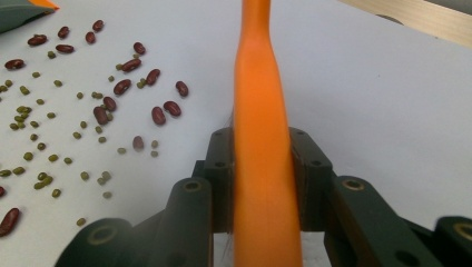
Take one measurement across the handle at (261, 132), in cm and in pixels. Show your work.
Actual span: about 2.0 cm
Edge pixels: (234, 134), (288, 132)
Apparent span = sqrt((288 - 234)^2 + (134 - 132)^2) = 54 px
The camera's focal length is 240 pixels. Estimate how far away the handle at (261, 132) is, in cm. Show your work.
Distance = focal length * actual span / apparent span = 240 * 2.0 / 54 = 8.9 cm
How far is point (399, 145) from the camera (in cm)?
16.9
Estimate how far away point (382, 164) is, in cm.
16.2
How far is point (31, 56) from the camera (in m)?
0.22
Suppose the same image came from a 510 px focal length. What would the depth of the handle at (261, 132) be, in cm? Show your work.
Distance = focal length * actual span / apparent span = 510 * 2.0 / 54 = 18.9 cm
